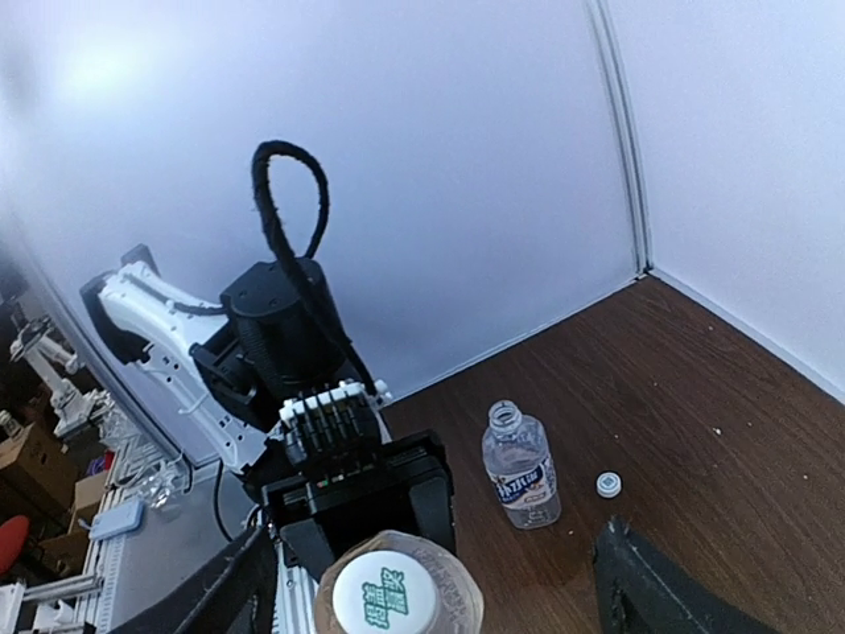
If the gripper picked up the white cap located at (386,593), would it bring it closer to the camera or farther from the camera to place it at the bottle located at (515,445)? Return JSON.
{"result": "farther"}

For grasp planning: is the width of the bottle less than 0.15 m? Return JSON.
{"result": true}

For the white cap located at (386,593), the stationary target, which direction must the bottle be moved horizontally in the image? Return JSON.
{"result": "left"}

